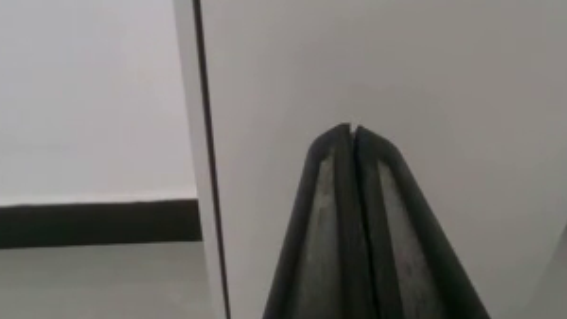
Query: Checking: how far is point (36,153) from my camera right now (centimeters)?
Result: Approximately 74.9 cm.
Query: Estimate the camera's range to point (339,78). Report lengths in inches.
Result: Looks like 13.0 in.
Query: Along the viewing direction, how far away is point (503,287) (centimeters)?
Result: Close to 48.4 cm.
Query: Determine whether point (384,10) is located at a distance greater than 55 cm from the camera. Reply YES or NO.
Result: NO.
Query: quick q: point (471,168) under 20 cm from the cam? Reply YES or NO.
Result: NO.
